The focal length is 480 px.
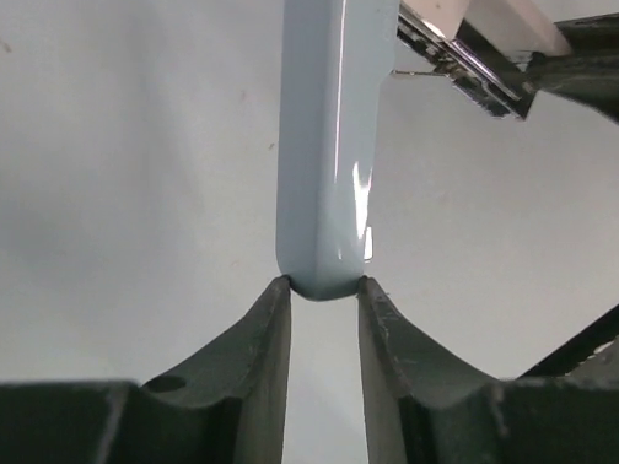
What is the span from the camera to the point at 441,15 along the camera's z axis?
134 millimetres

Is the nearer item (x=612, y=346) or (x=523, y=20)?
(x=523, y=20)

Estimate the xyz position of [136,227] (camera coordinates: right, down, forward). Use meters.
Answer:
(-0.080, -0.002, 0.228)

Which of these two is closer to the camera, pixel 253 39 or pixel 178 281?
pixel 253 39

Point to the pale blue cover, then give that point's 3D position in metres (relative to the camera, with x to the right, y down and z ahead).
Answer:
(332,112), at (0.006, -0.031, 0.122)

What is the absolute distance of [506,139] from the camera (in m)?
0.266

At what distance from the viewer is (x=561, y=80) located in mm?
167

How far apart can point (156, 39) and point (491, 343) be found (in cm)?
25.7

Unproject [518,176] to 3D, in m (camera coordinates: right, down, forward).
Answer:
(0.124, -0.033, 0.274)

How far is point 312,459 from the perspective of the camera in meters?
0.288

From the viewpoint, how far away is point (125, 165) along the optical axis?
0.720ft

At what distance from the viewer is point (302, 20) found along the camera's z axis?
0.121m

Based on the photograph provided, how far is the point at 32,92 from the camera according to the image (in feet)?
0.665

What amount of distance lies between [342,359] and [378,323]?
0.180 metres

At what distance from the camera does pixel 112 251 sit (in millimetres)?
228

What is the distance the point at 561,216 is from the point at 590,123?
59 millimetres

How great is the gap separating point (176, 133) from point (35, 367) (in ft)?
0.422

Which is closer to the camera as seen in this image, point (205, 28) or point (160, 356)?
point (205, 28)
